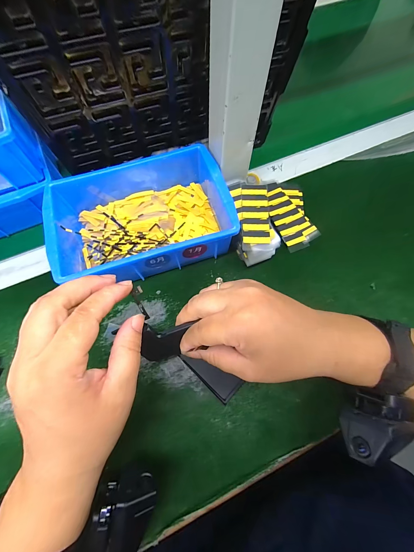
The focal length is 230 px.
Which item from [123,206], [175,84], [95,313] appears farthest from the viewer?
[123,206]

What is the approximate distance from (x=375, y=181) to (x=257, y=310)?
0.344m

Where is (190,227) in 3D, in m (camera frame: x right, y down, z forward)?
(-0.022, -0.063, 0.299)

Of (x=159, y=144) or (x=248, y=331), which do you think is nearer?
(x=248, y=331)

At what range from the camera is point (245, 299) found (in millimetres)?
157

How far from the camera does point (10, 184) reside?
0.878ft

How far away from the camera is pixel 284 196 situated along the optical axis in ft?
1.094

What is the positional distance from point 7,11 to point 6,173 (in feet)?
0.464

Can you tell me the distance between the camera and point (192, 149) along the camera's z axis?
290 mm

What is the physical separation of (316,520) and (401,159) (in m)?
0.465

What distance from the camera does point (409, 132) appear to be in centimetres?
38.9

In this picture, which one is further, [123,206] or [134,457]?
[123,206]

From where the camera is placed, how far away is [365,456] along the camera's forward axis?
0.152 m

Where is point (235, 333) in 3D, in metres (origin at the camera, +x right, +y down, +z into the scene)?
(0.019, 0.038, 0.153)

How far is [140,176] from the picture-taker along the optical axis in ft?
1.050

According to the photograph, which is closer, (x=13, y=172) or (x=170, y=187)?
(x=13, y=172)

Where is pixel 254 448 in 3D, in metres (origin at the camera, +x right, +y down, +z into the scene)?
(0.045, 0.164, 0.222)

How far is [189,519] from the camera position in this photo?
0.202 meters

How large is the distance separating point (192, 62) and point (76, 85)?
114 mm

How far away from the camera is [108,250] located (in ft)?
0.911

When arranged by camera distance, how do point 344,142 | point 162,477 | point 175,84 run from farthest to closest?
point 344,142 → point 175,84 → point 162,477

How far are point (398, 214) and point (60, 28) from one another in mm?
423

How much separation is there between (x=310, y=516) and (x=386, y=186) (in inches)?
16.07
